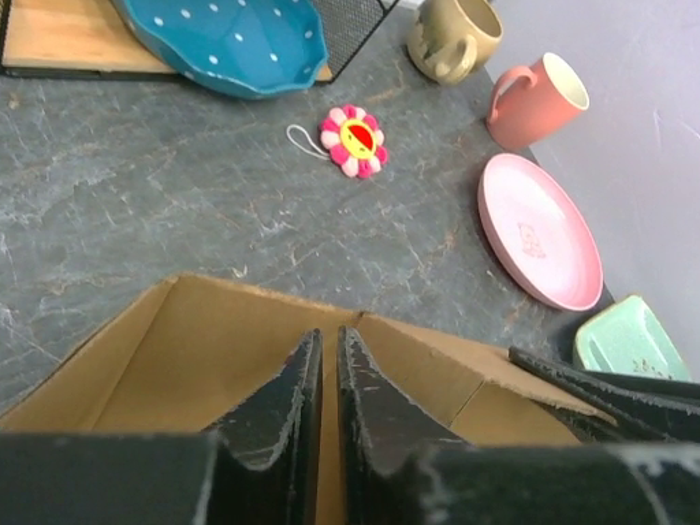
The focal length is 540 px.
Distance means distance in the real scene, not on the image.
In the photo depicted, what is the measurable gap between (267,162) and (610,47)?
1.700 ft

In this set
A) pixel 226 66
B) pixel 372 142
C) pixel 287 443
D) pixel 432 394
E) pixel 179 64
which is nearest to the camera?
pixel 287 443

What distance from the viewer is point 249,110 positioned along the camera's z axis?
45.2cm

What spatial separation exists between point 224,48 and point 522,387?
37.6 cm

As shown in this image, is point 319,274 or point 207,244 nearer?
point 207,244

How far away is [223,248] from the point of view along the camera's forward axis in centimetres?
37.3

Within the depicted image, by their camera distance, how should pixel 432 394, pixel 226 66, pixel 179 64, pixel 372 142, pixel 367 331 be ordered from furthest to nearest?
pixel 372 142
pixel 226 66
pixel 179 64
pixel 367 331
pixel 432 394

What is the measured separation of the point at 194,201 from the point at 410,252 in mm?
205

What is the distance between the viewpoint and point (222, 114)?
0.431m

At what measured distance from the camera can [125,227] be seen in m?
0.336

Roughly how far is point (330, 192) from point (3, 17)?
258mm

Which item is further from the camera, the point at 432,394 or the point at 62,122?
the point at 62,122

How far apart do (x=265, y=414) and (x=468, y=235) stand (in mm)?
496

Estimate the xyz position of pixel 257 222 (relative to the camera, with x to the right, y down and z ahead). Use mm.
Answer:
(-70, -30, 403)

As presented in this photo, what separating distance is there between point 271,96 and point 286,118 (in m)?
0.038

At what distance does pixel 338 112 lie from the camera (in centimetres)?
49.4

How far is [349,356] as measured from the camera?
0.122 m

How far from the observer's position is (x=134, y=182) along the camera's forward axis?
1.165 ft

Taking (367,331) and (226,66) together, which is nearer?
(367,331)

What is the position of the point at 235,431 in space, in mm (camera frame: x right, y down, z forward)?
(-17, 26, 81)

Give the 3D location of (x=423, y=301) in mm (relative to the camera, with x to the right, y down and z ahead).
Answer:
(64, 34, 472)

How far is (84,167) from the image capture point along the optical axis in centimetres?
33.7

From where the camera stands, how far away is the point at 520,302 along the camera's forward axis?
1.844 ft
